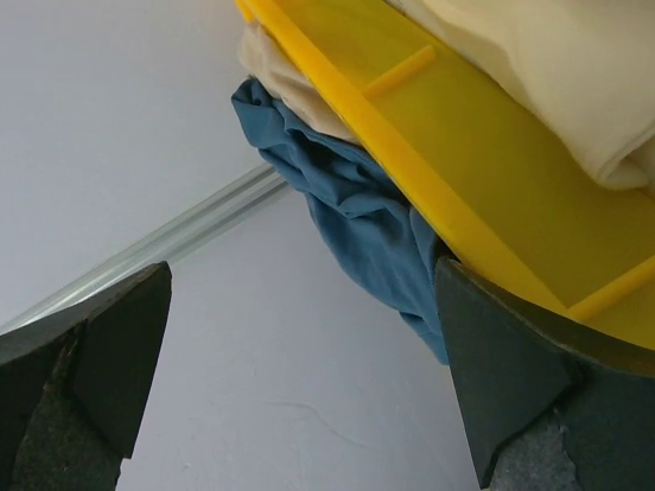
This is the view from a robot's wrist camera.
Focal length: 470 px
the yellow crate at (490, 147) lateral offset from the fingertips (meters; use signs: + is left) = -0.070
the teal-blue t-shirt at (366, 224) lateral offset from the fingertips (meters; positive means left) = -0.032
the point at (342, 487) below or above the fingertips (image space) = below
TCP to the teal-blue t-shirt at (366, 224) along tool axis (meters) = 0.066
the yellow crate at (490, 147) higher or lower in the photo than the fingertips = higher
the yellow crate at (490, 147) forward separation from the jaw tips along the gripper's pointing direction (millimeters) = 47
